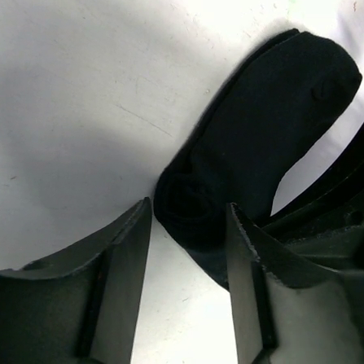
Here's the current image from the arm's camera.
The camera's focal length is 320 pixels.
fingertip plane to the socks at 266,129	54 millimetres
the socks at 266,129 left-right relation to gripper	right
